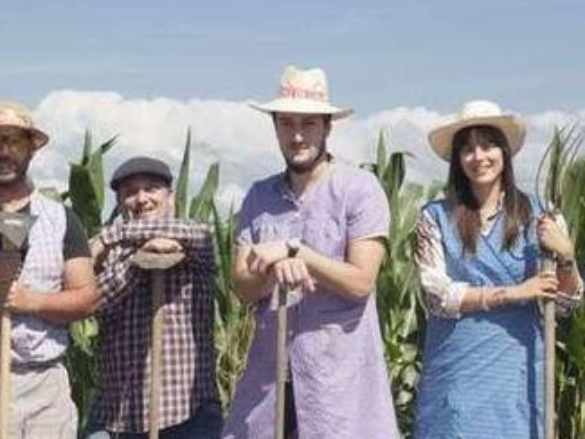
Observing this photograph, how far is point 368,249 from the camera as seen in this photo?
6.75m

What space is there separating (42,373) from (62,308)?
312 millimetres

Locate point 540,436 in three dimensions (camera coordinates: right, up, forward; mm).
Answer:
(839, -733, 6902)

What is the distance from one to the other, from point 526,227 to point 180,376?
4.24 feet

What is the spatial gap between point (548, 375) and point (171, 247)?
133 centimetres

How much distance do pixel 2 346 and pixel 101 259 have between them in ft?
1.76

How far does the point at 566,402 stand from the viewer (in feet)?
27.6

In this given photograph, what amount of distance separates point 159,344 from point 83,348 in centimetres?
158

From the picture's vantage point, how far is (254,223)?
691cm

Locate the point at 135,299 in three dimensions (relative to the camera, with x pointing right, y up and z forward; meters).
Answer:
(-0.55, -0.28, 7.15)

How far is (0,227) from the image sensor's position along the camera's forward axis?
6592mm

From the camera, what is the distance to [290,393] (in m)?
6.90

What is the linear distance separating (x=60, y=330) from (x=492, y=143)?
162cm

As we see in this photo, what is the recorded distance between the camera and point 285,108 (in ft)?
22.2

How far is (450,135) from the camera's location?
22.4 feet

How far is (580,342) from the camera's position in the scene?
8.30 m

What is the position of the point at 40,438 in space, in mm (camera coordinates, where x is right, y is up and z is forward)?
(-868, -753, 6983)

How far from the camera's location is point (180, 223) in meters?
6.96
